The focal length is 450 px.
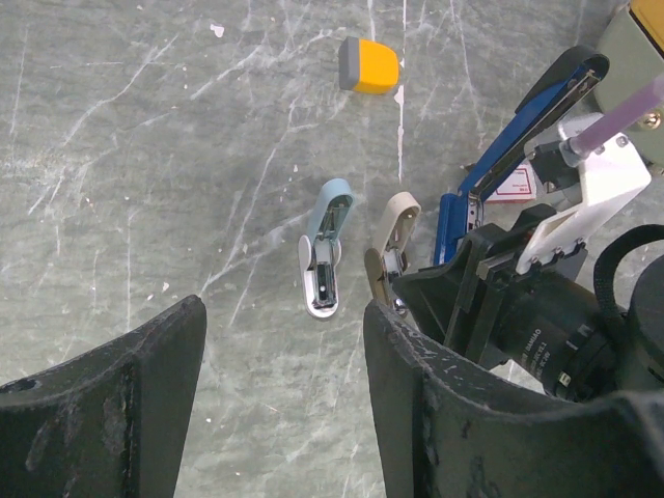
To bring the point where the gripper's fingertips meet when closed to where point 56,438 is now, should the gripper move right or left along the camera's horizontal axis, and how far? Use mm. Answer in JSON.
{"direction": "left", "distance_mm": 20}

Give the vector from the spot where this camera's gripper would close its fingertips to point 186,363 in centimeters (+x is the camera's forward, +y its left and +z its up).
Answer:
(-2.7, 2.4, -1.3)

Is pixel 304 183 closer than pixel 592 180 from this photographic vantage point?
No

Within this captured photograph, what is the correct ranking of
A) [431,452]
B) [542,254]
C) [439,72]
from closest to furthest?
[431,452] → [542,254] → [439,72]

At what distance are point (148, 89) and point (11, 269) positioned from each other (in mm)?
167

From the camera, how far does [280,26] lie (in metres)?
0.40

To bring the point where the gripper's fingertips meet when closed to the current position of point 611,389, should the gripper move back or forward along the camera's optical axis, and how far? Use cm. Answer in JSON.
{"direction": "forward", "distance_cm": 6.7}

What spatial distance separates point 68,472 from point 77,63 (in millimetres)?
353

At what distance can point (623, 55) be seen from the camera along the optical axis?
46.1 centimetres

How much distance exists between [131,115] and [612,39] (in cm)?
46.0

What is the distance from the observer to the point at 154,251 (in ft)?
1.06

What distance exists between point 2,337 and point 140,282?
0.305 ft

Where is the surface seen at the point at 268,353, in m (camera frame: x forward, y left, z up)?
(0.344, 0.050, -0.081)

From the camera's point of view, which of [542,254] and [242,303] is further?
[242,303]

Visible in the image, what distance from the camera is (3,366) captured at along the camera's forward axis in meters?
0.28

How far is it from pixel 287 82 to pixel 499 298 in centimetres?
26.1

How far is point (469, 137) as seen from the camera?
1.513 feet

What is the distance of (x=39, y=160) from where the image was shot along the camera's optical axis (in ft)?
1.00

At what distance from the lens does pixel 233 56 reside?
0.38 meters

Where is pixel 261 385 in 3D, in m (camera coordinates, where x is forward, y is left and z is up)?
(0.338, 0.054, -0.104)

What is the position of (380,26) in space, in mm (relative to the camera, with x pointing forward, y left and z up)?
(443, -47, 218)

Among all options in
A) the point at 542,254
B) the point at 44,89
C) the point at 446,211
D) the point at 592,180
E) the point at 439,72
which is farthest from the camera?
the point at 439,72

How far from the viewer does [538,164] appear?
0.739 ft

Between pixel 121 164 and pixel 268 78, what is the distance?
14.5 centimetres

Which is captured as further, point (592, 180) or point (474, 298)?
point (474, 298)

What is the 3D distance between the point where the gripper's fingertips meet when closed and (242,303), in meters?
0.20

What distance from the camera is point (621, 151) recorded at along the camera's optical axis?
0.742 ft
